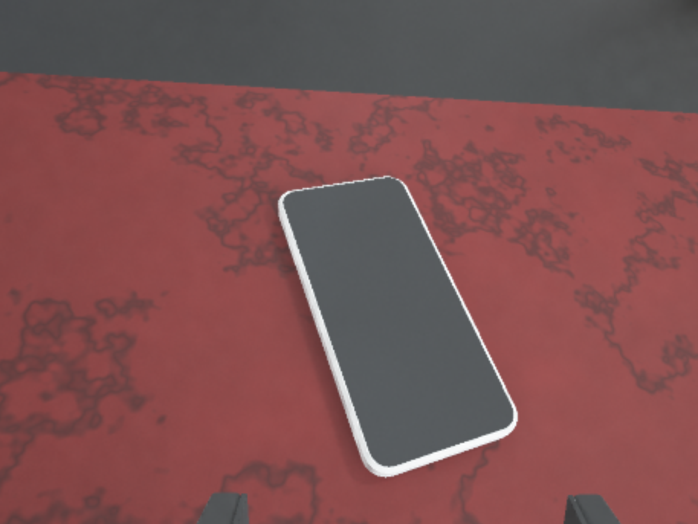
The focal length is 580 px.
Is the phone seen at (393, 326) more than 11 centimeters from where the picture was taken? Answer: Yes
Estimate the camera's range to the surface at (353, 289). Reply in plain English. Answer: The depth is 26.1 centimeters.
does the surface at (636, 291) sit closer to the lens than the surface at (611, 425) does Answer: No
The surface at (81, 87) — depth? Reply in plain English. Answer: I'd say 31.6 centimeters.
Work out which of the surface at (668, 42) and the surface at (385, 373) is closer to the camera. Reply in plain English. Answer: The surface at (385, 373), I think.
